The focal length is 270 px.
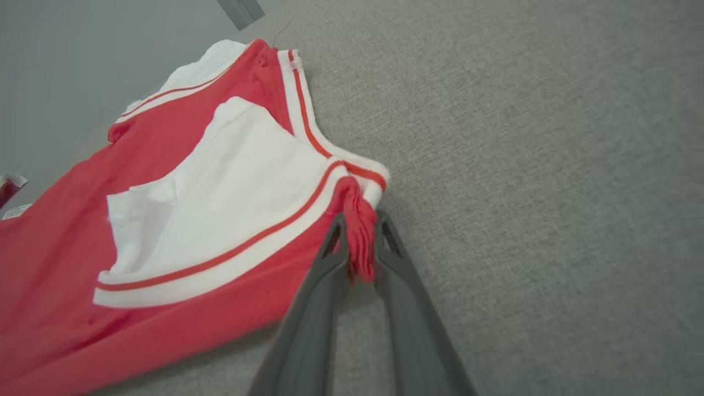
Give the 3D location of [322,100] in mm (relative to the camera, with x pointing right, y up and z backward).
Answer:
(-19, 62, -174)

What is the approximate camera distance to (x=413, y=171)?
0.421 ft

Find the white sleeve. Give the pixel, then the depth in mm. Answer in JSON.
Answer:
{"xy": [220, 182], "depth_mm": 168}

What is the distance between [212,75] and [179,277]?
0.180 m

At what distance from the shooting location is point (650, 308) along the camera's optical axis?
0.267 feet

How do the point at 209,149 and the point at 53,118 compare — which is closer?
the point at 209,149

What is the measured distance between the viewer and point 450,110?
136mm

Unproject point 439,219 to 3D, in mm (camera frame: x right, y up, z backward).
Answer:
(37, -10, -115)

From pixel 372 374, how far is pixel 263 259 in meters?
0.070

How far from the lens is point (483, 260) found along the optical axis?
10.4 centimetres

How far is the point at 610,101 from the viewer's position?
4.40 inches

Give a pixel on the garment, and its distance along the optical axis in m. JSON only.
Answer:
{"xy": [55, 264], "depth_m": 0.202}

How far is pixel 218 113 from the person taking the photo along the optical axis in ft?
0.627

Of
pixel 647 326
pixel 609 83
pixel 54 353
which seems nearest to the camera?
pixel 647 326

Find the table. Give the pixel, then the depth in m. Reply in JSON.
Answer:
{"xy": [523, 165], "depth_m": 0.113}

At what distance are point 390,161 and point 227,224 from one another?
3.78 inches

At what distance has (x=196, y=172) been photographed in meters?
0.179

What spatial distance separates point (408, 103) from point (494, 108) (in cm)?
4.3

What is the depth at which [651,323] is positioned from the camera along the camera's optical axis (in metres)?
0.080

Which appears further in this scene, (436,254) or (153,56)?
(153,56)
